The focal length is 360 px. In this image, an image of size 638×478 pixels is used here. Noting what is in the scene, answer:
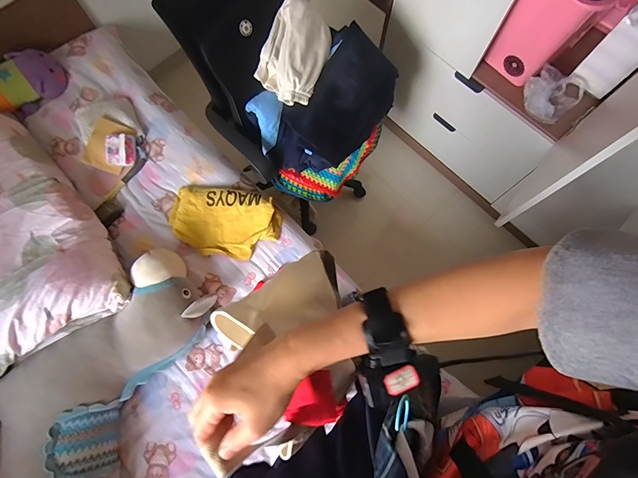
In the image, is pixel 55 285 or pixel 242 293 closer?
pixel 55 285

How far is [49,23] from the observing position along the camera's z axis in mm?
1506

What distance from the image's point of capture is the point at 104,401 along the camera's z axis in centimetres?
102.8

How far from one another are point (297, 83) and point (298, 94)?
0.032m

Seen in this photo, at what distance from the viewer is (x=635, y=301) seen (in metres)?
0.204

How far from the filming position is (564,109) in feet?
4.154

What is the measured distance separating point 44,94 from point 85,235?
0.696m

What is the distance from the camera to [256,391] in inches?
11.93

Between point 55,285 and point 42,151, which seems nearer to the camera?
point 55,285

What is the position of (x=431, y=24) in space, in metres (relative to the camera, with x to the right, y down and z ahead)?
(0.400, -0.760, 1.257)

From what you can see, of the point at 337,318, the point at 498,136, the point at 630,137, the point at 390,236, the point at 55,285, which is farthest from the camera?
the point at 390,236

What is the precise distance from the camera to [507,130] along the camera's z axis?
136.2cm

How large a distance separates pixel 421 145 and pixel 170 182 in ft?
3.973

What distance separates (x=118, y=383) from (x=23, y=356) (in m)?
0.256

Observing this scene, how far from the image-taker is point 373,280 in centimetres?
195.8

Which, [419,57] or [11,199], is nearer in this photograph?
[11,199]

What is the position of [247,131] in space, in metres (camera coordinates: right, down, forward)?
(-0.237, -0.354, 1.169)

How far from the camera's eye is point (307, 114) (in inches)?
45.36

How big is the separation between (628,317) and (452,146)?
1.585 m

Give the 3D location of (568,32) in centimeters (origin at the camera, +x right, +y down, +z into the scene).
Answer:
(74.7, -61.9, 106.2)

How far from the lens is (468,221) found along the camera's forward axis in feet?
5.697

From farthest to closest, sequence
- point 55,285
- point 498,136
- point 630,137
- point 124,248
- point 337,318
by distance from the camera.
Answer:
point 498,136 → point 124,248 → point 55,285 → point 630,137 → point 337,318

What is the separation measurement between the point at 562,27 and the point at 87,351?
1.685 metres
